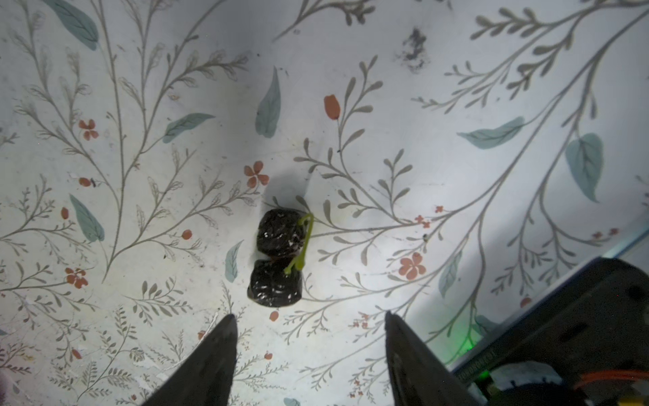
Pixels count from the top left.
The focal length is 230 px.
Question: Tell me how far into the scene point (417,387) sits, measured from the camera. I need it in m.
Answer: 0.074 m.

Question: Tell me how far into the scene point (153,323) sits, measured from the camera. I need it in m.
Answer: 0.174 m.

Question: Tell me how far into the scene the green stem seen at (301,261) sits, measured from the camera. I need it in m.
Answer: 0.133 m.

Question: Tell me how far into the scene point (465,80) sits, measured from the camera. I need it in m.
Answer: 0.105 m.

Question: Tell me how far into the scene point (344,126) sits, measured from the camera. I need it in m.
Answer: 0.117 m.

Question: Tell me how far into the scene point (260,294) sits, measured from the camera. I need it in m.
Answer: 0.123 m.

